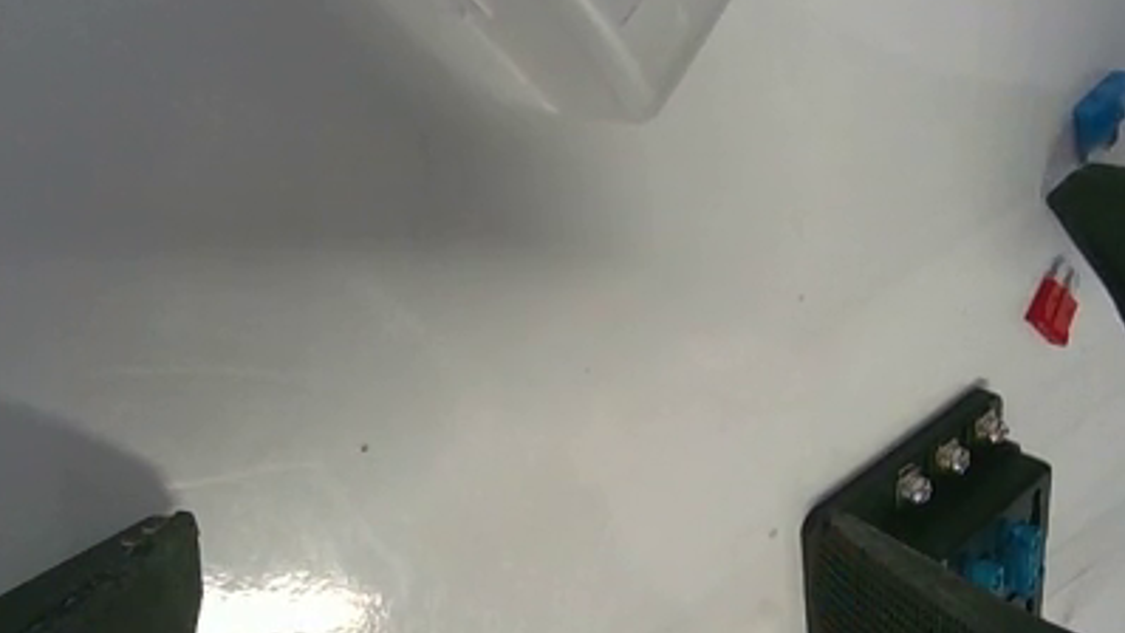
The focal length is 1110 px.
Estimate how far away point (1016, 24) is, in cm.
23.6
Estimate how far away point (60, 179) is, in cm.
13.0
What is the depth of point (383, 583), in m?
0.177
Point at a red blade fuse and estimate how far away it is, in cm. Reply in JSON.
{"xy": [1052, 306], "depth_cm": 27.8}
